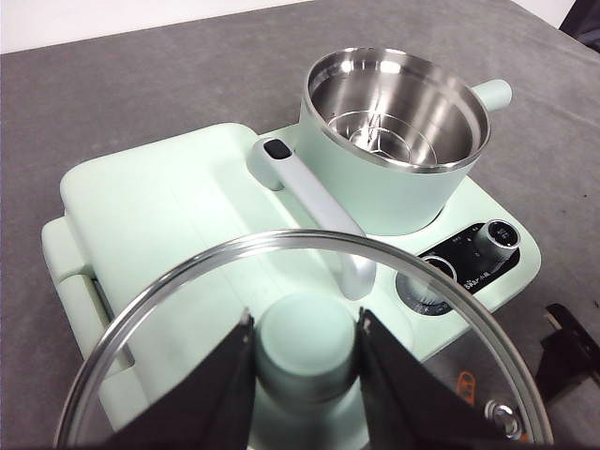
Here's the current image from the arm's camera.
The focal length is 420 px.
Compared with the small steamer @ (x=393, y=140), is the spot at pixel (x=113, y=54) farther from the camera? yes
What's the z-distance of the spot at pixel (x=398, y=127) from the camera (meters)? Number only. 0.421
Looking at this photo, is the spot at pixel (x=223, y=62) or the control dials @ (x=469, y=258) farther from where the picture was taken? spot at pixel (x=223, y=62)
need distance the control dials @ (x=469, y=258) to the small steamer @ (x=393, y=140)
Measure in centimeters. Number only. 13.5
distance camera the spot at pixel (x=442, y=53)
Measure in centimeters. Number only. 70.3
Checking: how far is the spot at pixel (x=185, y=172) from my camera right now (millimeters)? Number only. 338
